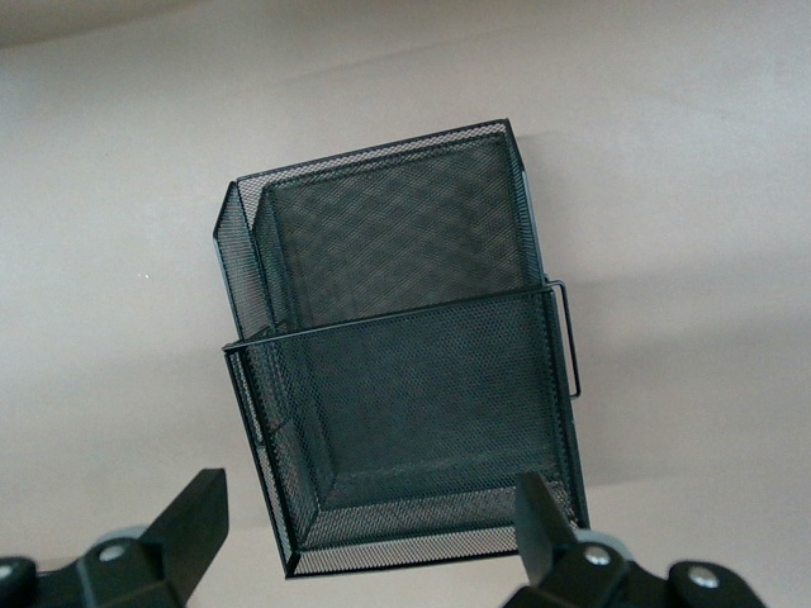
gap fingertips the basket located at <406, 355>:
347 mm
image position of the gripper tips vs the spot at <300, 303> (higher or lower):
lower
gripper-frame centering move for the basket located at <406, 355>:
11 mm to the right, then 32 mm down
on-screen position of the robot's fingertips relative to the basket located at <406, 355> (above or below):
below
